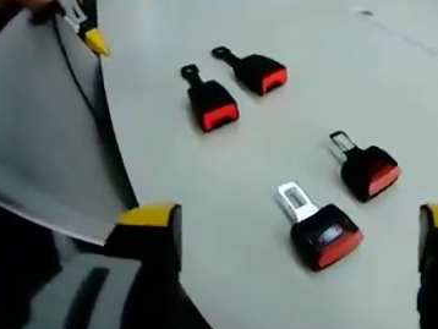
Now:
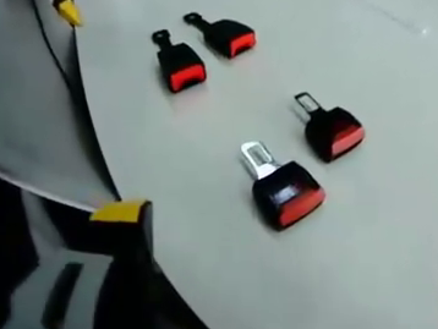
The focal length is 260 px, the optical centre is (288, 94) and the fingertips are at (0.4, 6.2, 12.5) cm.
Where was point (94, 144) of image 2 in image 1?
[125, 181]
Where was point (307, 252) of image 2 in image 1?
[344, 292]
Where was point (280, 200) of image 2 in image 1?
[321, 244]
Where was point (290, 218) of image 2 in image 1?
[328, 259]
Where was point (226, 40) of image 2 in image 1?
[258, 77]
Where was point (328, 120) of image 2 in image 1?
[364, 160]
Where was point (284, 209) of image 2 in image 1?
[322, 252]
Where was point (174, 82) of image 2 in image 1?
[206, 121]
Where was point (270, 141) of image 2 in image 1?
[307, 182]
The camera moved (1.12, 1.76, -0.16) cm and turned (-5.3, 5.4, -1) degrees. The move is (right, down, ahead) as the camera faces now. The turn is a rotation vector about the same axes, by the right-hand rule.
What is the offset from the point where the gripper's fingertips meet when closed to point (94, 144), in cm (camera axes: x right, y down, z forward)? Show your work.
Same point in image 1: (125, 181)
Lens distortion: too large to triangulate
Estimated depth ≈ 23.4 cm
Right of the camera ≈ -22.4 cm
Down from the camera ≈ 5.8 cm
Offset = (right, down, depth) - fingertips = (-22.4, 5.8, 23.4) - (0.4, 6.2, 12.5) = (-22.8, -0.4, 10.9) cm
Between the fingers? no
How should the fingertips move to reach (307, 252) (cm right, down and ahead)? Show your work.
Same point in image 1: (344, 292)
Lens distortion: too large to triangulate
Estimated depth ≈ 18.5 cm
Right of the camera ≈ 1.6 cm
Down from the camera ≈ 13.0 cm
Offset = (right, down, depth) - fingertips = (1.6, 13.0, 18.5) - (0.4, 6.2, 12.5) = (1.2, 6.8, 6.0) cm
Between the fingers? no
